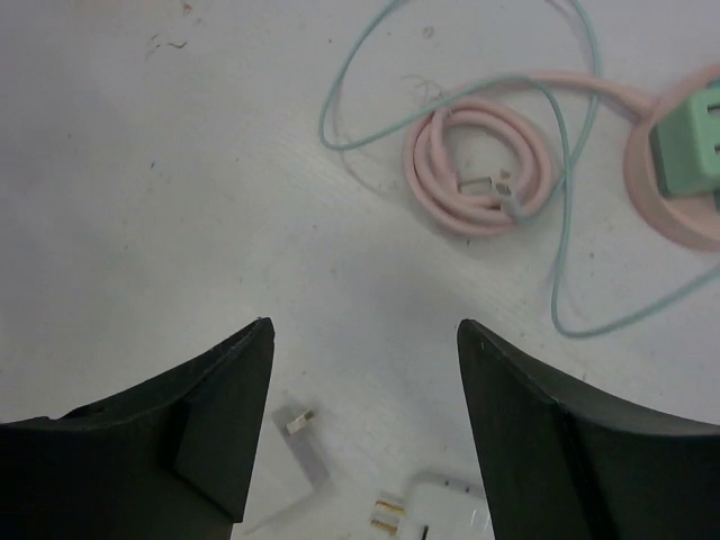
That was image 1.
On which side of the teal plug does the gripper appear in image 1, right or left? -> Left
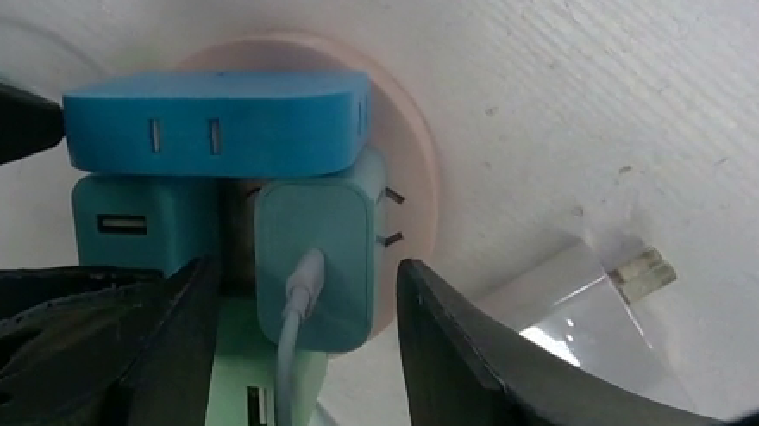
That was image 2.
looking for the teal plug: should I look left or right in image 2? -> Left
